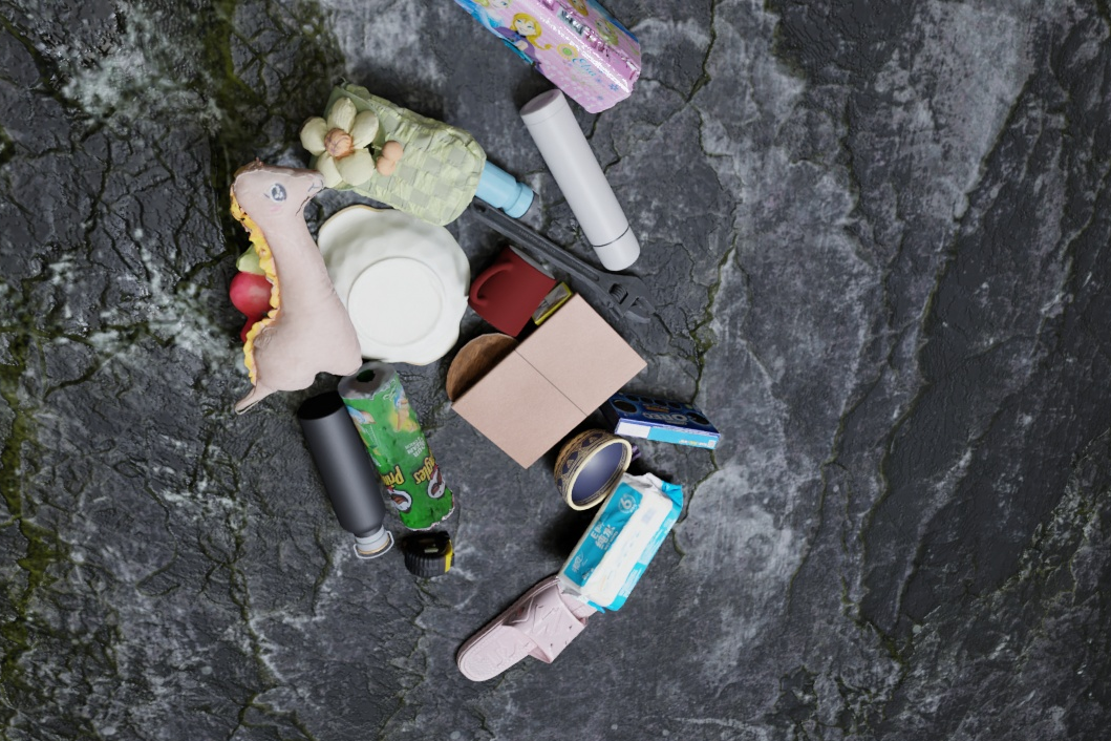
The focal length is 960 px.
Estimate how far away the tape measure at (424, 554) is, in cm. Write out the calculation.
Edge pixels: (402, 553), (454, 553)
Real span across the view: about 6.9 cm
Apparent span = 454 - 402 = 52 px
Distance = focal length * real span / apparent span = 960 * 6.9 / 52 = 127.4 cm
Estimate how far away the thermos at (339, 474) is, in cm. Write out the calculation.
Edge pixels: (314, 396), (382, 555)
Real span across the view: about 21.3 cm
Apparent span = sqrt((382 - 314)^2 + (555 - 396)^2) = 173 px
Distance = focal length * real span / apparent span = 960 * 21.3 / 173 = 118.2 cm
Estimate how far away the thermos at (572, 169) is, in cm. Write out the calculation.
Edge pixels: (537, 95), (625, 268)
Real span across the view: about 22.4 cm
Apparent span = sqrt((625 - 537)^2 + (268 - 95)^2) = 194 px
Distance = focal length * real span / apparent span = 960 * 22.4 / 194 = 110.8 cm
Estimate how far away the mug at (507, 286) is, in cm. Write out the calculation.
Edge pixels: (531, 260), (486, 321)
Real span across the view: about 8.9 cm
Apparent span = sqrt((531 - 486)^2 + (321 - 260)^2) = 76 px
Distance = focal length * real span / apparent span = 960 * 8.9 / 76 = 112.4 cm
